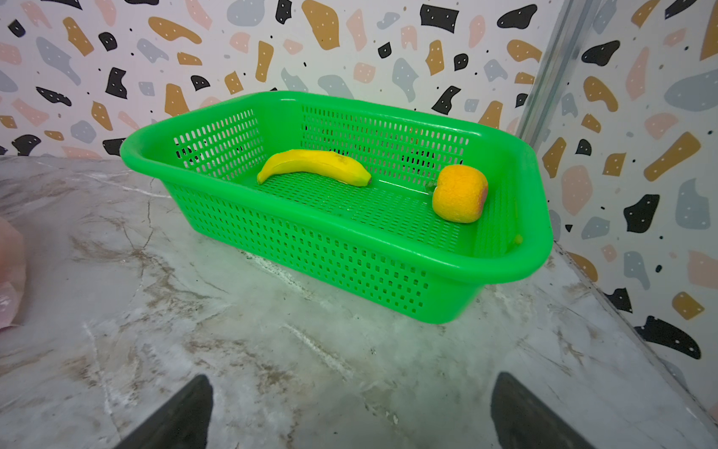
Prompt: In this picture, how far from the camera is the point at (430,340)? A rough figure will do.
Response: Estimated at 9 inches.

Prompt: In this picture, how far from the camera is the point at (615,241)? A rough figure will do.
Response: Estimated at 13 inches.

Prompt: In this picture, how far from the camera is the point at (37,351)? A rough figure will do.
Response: Estimated at 8 inches.

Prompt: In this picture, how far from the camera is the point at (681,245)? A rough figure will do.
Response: Estimated at 11 inches.

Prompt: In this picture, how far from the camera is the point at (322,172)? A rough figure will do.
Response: Estimated at 16 inches.

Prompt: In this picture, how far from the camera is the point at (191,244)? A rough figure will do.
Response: Estimated at 12 inches.

